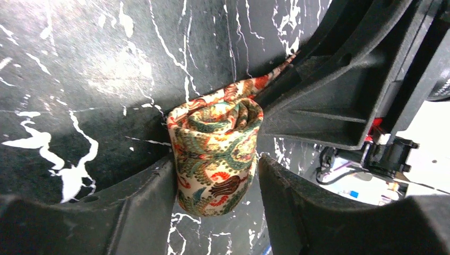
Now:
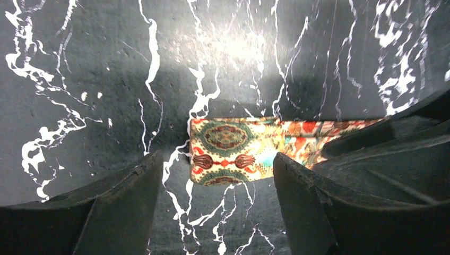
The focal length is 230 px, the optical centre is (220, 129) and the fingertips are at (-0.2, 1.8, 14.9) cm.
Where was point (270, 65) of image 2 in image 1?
[159, 59]
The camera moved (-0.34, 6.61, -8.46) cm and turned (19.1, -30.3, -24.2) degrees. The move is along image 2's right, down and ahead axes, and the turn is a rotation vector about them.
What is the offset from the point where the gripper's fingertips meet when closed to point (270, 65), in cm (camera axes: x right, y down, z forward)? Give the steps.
In image 1: (159, 59)
Lens distortion: small
Without the rotation = (159, 59) rotated by (-19.1, 30.3, 24.2) degrees = (299, 144)
Disparity in y = 144 - 65 = 79 px
Pixels from centre = 144 - 129 = 15 px
Depth = (focal length × move down - pixels from centre × move ahead) / disparity = (230 × 6.61 - 15 × (-8.46)) / 79 = (1520.3 - (-126.9)) / 79 = 1647.2 / 79 = 20.9 cm
Right of the camera = (x - centre x) × depth / focal length = (270 - 220) × 20.9 / 230 = 4.5 cm
Down from the camera = (y - centre y) × depth / focal length = (65 - 129) × 20.9 / 230 = -5.8 cm
Offset = (right, down, depth) - fingertips = (4.5, -5.8, 20.9) - (-0.2, 1.8, 14.9) = (4.7, -7.6, 6.0) cm
If I closed now, would that point be between the fingertips? no
